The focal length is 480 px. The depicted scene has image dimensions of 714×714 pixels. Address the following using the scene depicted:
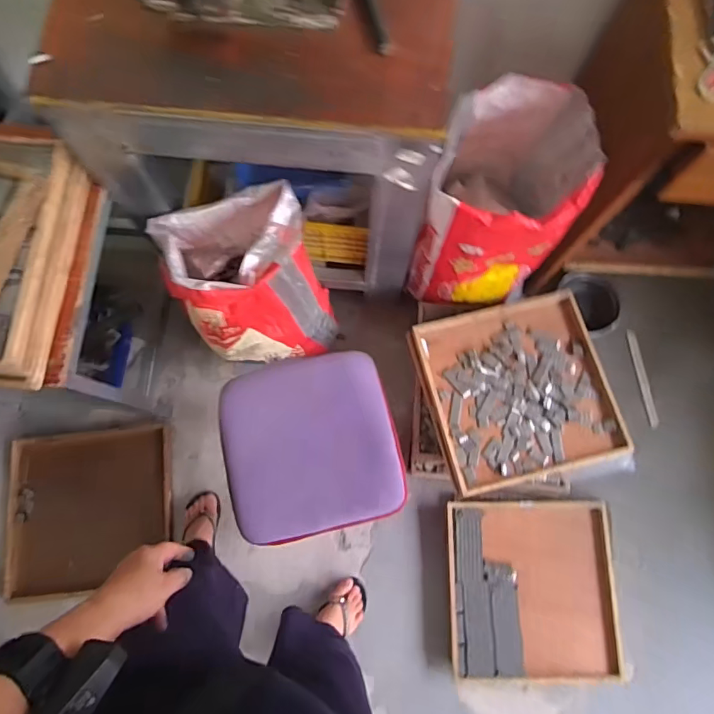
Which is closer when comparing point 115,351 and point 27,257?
point 27,257

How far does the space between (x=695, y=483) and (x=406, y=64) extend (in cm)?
146.3

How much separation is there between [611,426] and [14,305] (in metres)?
1.218

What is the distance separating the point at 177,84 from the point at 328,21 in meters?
0.246

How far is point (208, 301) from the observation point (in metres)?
0.900

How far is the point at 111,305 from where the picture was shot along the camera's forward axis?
1.292 m

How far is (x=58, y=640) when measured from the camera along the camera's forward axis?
0.394 meters

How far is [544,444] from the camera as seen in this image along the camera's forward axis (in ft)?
3.653

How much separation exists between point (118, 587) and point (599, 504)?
1183mm

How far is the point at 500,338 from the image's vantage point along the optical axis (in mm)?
1184

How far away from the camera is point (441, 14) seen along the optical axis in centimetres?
68.5

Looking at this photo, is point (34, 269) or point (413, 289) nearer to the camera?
point (34, 269)

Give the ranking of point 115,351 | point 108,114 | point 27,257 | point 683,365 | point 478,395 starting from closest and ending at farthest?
point 108,114
point 27,257
point 478,395
point 115,351
point 683,365

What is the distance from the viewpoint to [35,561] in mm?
1220

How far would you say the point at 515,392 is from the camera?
1145mm

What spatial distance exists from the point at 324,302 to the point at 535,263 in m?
0.523

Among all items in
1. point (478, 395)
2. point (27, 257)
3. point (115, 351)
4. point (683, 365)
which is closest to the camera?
point (27, 257)

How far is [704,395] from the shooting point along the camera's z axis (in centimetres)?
151.5

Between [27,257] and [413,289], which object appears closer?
[27,257]

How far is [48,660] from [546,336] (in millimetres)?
1110

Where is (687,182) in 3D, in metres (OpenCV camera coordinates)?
(0.540, -0.285, 0.790)

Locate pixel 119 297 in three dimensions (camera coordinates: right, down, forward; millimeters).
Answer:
(-635, -159, 1297)

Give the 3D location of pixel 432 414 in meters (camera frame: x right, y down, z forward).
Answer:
(0.182, 0.138, 1.162)
